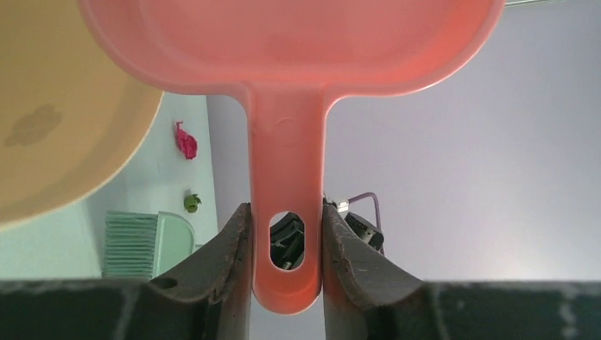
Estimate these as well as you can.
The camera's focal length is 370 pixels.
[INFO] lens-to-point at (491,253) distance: 0.862 m
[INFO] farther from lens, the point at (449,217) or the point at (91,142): The point at (449,217)
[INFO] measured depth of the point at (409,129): 0.870 m
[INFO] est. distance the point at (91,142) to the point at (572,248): 0.992 m
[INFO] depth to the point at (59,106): 0.204 m
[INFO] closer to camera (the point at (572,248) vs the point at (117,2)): The point at (117,2)
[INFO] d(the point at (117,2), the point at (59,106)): 0.112 m
